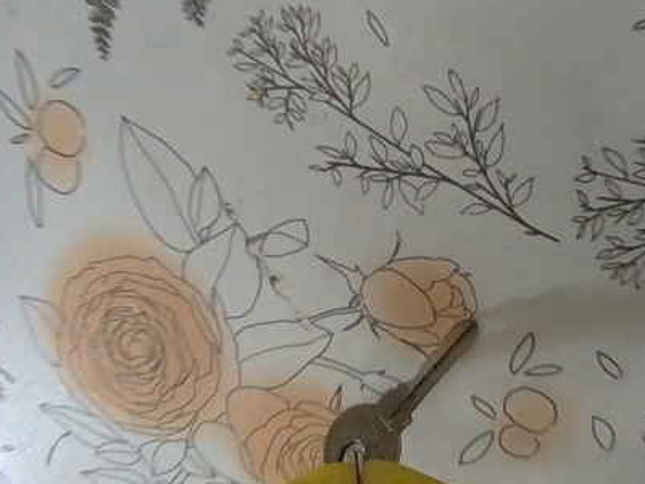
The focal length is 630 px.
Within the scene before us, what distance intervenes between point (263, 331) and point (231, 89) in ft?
0.141

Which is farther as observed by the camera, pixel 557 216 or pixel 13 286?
pixel 13 286

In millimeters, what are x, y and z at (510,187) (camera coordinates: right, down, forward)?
(29, -8, 96)

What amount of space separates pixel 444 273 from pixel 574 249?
0.81 inches

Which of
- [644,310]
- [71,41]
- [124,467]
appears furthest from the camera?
[124,467]

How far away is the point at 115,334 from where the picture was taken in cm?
12.7

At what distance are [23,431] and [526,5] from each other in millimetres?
133

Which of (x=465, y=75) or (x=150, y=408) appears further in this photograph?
(x=150, y=408)

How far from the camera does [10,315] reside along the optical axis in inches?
5.29

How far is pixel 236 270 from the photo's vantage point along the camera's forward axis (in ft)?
0.375

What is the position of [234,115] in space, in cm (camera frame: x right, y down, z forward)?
(-1.5, -2.1, 10.7)

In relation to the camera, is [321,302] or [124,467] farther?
[124,467]

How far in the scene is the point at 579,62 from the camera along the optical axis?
3.48 inches

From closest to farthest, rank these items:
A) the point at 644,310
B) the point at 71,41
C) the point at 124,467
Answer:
1. the point at 644,310
2. the point at 71,41
3. the point at 124,467

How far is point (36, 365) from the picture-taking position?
0.445 feet

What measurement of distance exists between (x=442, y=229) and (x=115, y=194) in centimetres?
6.1

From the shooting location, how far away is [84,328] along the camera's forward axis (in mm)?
129

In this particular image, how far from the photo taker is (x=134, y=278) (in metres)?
0.122

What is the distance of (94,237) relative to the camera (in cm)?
12.3

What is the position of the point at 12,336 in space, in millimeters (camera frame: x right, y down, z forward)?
(-66, 20, 136)

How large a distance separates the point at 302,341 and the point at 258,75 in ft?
0.153

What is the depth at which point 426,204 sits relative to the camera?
100 mm

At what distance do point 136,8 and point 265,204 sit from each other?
0.129 ft
